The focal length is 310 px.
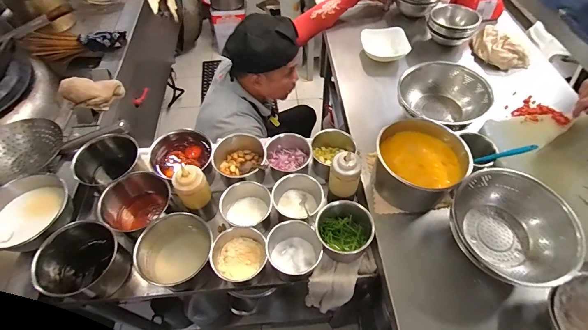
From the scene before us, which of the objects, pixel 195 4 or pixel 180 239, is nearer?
pixel 180 239

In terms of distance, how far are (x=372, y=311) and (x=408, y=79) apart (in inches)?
28.06

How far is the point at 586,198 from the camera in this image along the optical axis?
683mm

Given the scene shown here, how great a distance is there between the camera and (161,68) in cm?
148.4

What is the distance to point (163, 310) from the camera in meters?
0.980

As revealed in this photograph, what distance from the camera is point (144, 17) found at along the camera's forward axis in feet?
4.224

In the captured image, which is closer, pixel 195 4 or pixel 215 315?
pixel 215 315

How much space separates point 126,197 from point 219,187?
22.1cm

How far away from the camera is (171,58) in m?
1.637

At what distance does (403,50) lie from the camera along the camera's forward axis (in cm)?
100.8

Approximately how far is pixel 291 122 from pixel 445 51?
2.174 feet

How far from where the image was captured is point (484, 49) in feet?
3.294

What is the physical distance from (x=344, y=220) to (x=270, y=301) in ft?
1.917

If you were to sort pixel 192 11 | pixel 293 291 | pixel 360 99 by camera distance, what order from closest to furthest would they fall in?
pixel 360 99 → pixel 293 291 → pixel 192 11

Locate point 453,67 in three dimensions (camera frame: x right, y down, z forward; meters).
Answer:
(0.408, -0.249, 0.803)

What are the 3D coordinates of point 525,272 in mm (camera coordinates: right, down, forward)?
(438, 203, 592)

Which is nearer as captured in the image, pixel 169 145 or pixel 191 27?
pixel 169 145

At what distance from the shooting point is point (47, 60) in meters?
1.082

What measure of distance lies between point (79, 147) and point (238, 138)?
404mm

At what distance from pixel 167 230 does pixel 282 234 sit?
0.826 feet

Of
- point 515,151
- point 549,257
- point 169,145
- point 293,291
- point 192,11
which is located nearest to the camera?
point 549,257

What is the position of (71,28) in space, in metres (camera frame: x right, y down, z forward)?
(-0.836, -0.513, 1.178)

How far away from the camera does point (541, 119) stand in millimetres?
826
